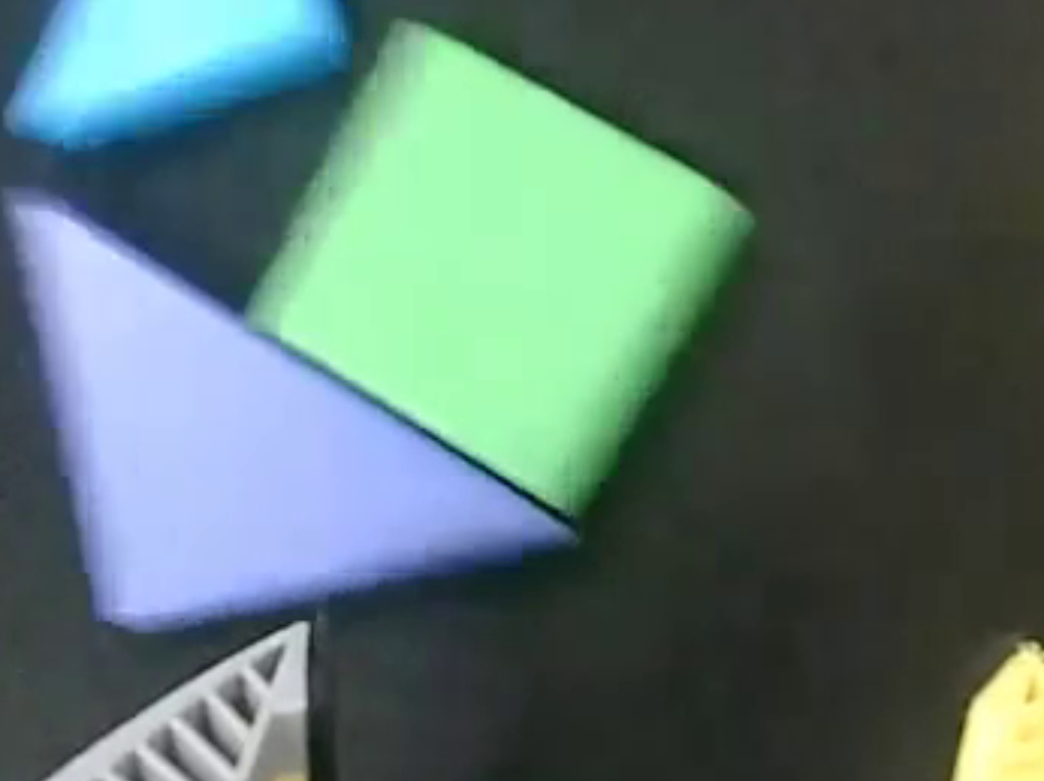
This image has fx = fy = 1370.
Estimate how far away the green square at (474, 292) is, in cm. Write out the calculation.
True size: about 3.4 cm
Opposite edges: (404, 411), (581, 113)
Size in the image = sqrt((581 - 404)^2 + (411 - 113)^2) = 347 px
Depth = focal length * true size / size in the image = 1370 * 3.4 / 347 = 13.4 cm
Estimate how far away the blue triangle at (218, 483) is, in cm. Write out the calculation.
True size: about 3.2 cm
Opposite edges: (130, 625), (297, 360)
Size in the image = sqrt((297 - 130)^2 + (625 - 360)^2) = 313 px
Depth = focal length * true size / size in the image = 1370 * 3.2 / 313 = 14.0 cm
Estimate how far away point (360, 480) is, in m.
0.136
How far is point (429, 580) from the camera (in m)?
0.144
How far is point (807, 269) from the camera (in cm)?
14.0
